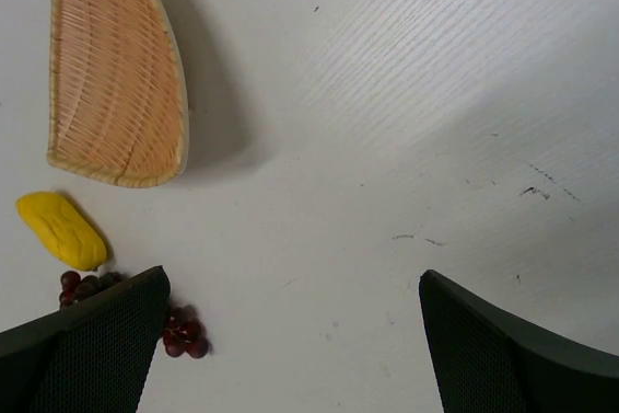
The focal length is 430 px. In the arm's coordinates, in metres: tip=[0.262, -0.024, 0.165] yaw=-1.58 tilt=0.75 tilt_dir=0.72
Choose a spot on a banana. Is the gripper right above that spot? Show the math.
Banana: at (61, 230)
Where the gripper would land: (429, 184)
Error right in the image ≈ -0.390 m
Error up in the image ≈ -0.101 m
Image right, in the arm's axes = (cos(yaw), sin(yaw)) = (cos(-1.58), sin(-1.58)) = (-0.009, -1.000)
Image up, in the arm's axes = (-sin(yaw), cos(yaw)) = (1.000, -0.009)
Move = error right · image right + error up · image up = -0.390 · (-0.009, -1.000) + (-0.101) · (1.000, -0.009) = (-0.097, 0.391) m
Goal = tip + move = (0.262, -0.024) + (-0.097, 0.391) = (0.165, 0.367) m
Length of the move = √((-0.097)² + 0.391²) = 0.403 m
Lined up (within 0.02 m)? 0.403 ≥ 0.02, so no
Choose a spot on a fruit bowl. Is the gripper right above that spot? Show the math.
Fruit bowl: at (114, 79)
Where the gripper would land: (429, 184)
Error right in the image ≈ -0.289 m
Error up in the image ≈ 0.058 m
Image right, in the arm's axes = (cos(yaw), sin(yaw)) = (cos(-1.58), sin(-1.58)) = (-0.009, -1.000)
Image up, in the arm's axes = (-sin(yaw), cos(yaw)) = (1.000, -0.009)
Move = error right · image right + error up · image up = -0.289 · (-0.009, -1.000) + 0.058 · (1.000, -0.009) = (0.061, 0.288) m
Goal = tip + move = (0.262, -0.024) + (0.061, 0.288) = (0.323, 0.264) m
Length of the move = √(0.061² + 0.288²) = 0.294 m
Lined up (within 0.02 m)? 0.294 ≥ 0.02, so no
